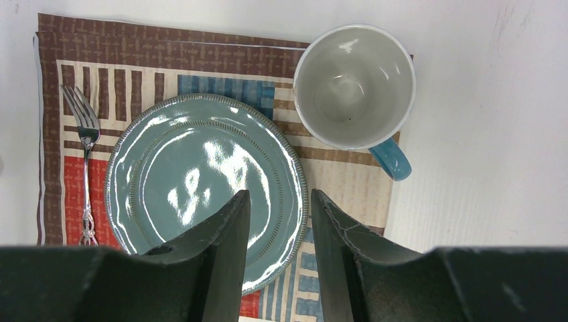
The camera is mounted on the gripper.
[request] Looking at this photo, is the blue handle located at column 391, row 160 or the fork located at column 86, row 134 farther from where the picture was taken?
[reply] The more distant is the fork.
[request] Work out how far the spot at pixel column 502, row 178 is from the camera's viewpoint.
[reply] Estimated at 28.8 centimeters.
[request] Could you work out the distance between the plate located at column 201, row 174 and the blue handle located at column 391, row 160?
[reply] About 19.5 centimeters.
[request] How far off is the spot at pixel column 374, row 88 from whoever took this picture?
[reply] Roughly 26.2 centimeters from the viewpoint.
